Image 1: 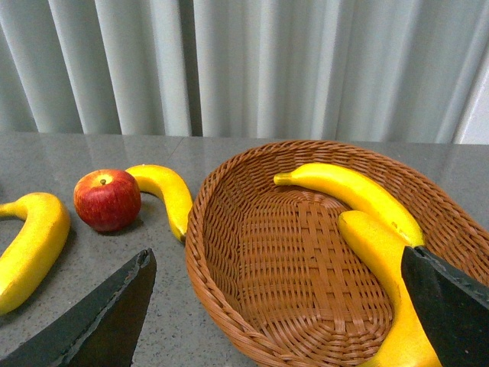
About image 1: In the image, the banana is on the left.
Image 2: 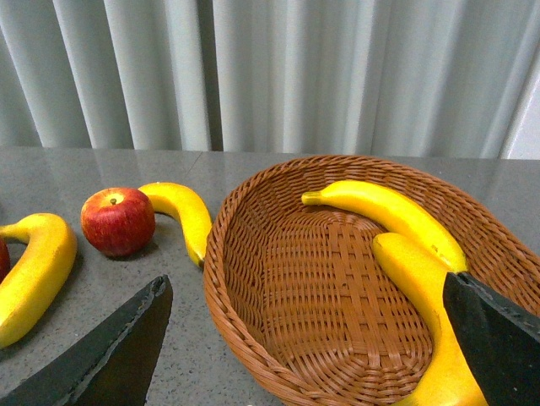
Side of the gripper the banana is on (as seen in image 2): left
